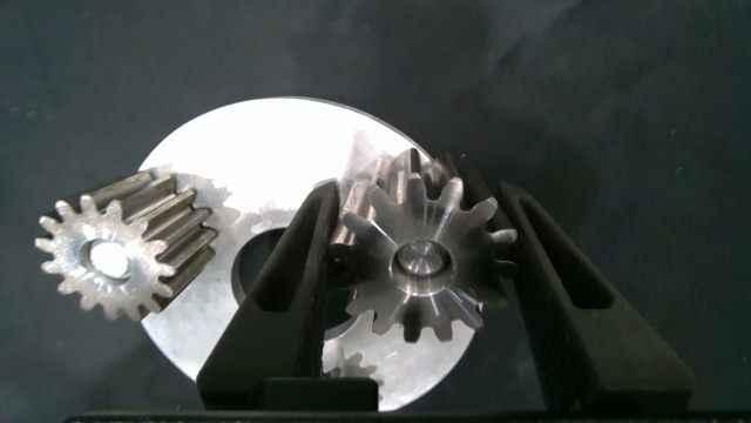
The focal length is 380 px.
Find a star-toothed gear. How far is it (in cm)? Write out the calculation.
Position in the image: (129, 242)
Edge pixels: (107, 186), (151, 310)
Size in the image = √((151 - 107)² + (310 - 186)²) = 132 px
Real size ≈ 4.0 cm
Distance = focal length · real size / size in the image = 380 · 4.0 / 132 = 11.5 cm
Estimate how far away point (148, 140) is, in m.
0.132
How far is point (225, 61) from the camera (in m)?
0.121
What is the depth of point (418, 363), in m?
0.150
